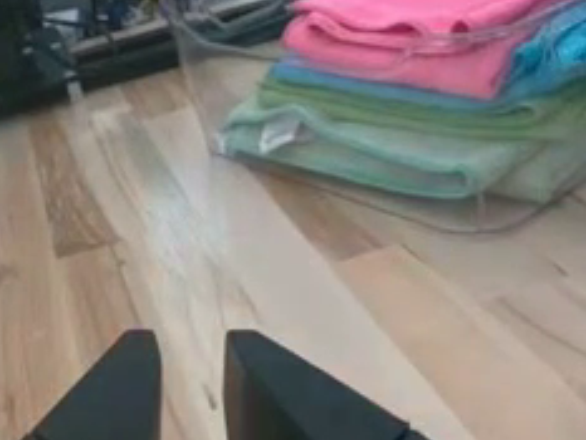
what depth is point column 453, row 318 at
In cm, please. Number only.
36.9
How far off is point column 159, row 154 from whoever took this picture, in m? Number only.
0.556
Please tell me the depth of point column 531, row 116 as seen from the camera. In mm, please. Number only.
440
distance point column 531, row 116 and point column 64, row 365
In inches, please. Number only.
10.3
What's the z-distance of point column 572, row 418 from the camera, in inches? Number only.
12.4
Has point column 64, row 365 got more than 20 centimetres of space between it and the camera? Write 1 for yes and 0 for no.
1
